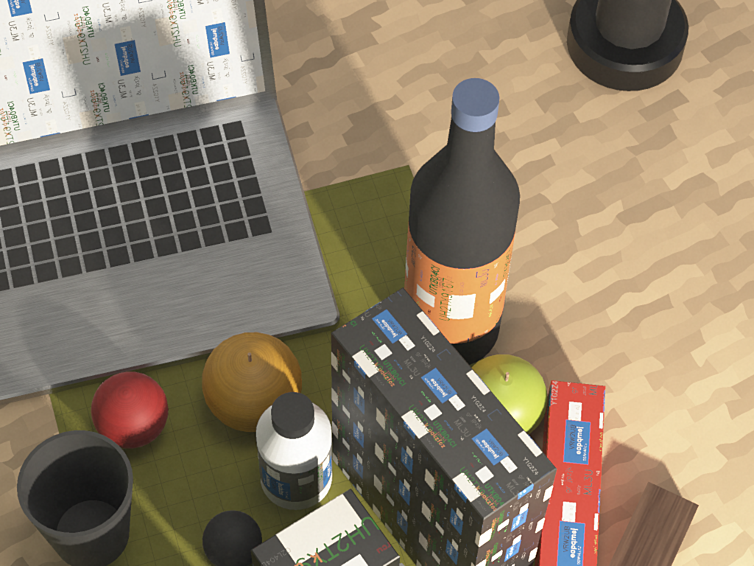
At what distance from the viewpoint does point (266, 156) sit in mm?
1463

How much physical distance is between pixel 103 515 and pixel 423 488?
0.881 feet

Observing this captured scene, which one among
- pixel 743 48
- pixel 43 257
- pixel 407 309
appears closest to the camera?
pixel 407 309

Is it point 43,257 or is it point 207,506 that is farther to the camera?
point 43,257

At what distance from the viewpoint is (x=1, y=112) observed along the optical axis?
1.43 m

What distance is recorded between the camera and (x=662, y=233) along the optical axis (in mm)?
1447

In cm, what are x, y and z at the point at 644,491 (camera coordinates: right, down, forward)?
(19.5, 15.1, 130.8)

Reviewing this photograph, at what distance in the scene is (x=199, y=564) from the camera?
130.0cm

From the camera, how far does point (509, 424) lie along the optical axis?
44.83 inches

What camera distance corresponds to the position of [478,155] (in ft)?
3.85

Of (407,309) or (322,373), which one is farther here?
(322,373)

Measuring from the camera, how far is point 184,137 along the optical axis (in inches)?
57.85

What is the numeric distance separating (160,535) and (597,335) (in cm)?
37.0

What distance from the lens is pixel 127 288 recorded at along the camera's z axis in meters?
1.40

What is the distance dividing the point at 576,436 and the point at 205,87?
1.395 ft

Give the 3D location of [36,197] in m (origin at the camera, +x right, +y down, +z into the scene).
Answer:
(-0.273, -0.069, 1.438)

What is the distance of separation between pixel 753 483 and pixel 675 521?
0.08 meters
